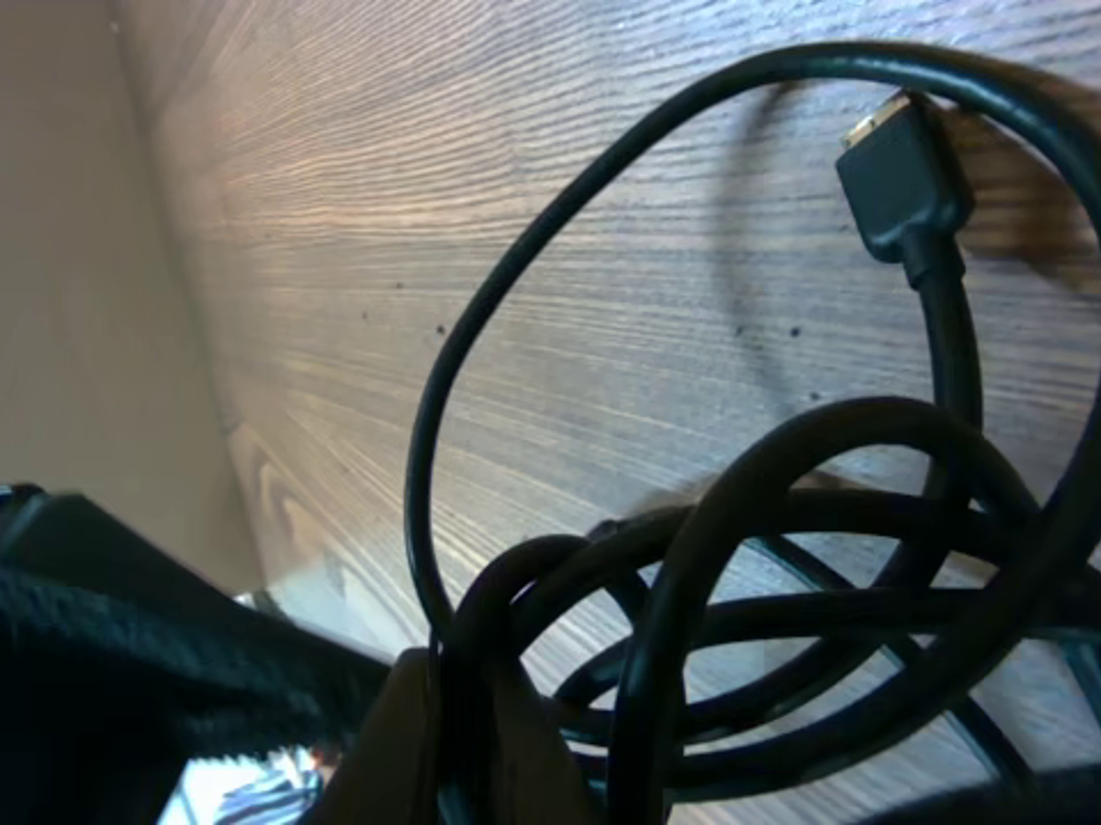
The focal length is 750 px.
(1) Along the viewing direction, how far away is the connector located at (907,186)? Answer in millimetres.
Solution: roughly 113 mm
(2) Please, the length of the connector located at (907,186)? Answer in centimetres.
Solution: roughly 2.8 cm
